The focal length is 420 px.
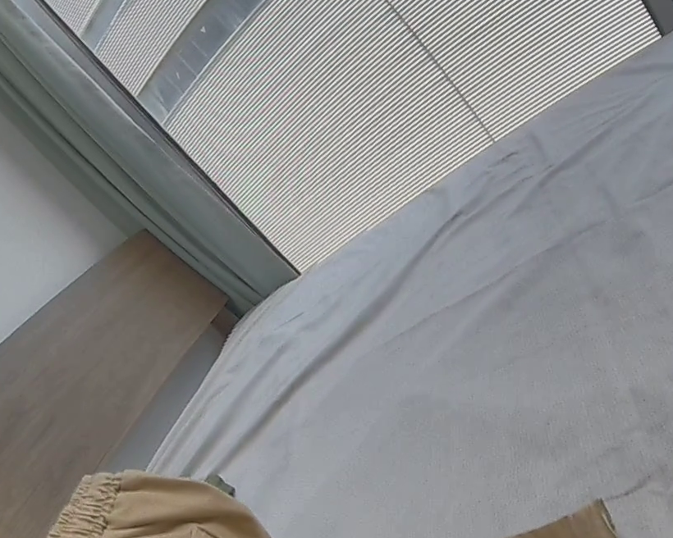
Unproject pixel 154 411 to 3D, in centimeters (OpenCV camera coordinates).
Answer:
(-51.7, 38.3, 110.8)

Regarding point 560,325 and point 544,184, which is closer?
point 560,325

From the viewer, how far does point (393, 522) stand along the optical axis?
30.4cm

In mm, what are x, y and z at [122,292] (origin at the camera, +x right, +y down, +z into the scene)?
(-654, 57, 1242)

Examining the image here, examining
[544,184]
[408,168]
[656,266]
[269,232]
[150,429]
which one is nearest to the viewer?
[656,266]

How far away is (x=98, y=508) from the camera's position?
21.0cm

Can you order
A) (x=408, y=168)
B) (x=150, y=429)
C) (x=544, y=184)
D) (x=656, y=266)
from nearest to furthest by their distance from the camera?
(x=656, y=266)
(x=544, y=184)
(x=150, y=429)
(x=408, y=168)

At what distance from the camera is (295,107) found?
125.7 cm

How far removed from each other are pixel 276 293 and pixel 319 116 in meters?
0.57

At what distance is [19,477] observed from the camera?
0.76 m

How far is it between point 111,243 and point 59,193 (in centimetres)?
25.9

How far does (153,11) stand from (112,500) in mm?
1475

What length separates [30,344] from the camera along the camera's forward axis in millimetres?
959

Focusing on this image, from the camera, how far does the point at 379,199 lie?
1316 mm

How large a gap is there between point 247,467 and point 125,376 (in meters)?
0.69

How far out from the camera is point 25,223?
1203 millimetres

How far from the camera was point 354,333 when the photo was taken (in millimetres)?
666

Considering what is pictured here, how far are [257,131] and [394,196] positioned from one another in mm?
470

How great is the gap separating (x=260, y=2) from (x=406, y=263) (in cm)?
92.9

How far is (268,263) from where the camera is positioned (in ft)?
4.63

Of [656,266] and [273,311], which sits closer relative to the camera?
[656,266]

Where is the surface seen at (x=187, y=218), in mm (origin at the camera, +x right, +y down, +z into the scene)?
(-476, -167, 1348)
